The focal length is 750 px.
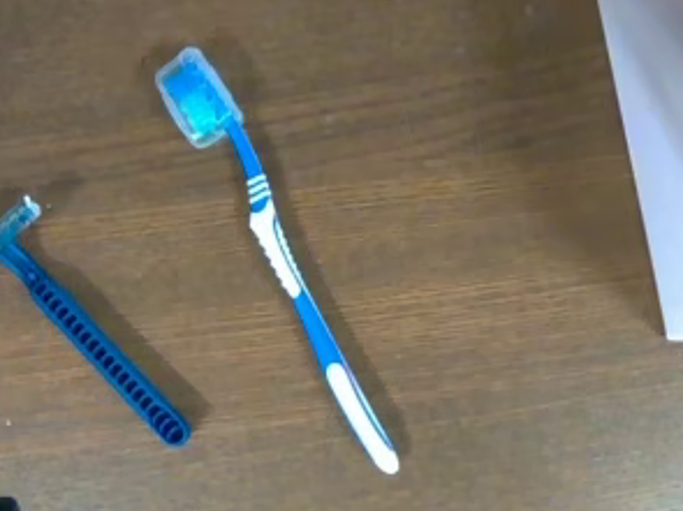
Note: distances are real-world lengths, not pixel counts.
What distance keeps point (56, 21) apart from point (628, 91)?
0.790ft

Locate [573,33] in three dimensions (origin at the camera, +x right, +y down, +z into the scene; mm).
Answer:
(102, -97, 323)

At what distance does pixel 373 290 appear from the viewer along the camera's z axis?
0.31 m

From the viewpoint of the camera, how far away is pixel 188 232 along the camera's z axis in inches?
12.47

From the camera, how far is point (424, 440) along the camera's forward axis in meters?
0.30

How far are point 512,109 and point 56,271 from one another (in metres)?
0.20

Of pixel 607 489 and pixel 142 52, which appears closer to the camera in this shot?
pixel 607 489

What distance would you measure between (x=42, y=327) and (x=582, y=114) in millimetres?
242

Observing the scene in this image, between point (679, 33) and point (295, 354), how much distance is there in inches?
7.38

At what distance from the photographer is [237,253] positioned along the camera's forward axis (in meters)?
0.32

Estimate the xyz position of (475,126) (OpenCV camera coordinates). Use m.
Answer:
(0.058, -0.055, 0.319)

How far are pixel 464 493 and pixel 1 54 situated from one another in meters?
0.27

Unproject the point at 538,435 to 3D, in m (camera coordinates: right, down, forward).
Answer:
(0.082, 0.075, 0.304)

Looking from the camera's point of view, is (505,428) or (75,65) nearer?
(505,428)

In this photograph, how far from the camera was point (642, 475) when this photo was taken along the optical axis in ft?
0.99

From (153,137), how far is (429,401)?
158 millimetres

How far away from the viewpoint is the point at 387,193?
31.7 centimetres

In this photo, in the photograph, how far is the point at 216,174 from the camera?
1.048 ft

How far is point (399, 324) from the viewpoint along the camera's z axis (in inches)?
12.23

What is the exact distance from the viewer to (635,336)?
30.8 cm

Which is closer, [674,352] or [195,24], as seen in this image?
[674,352]
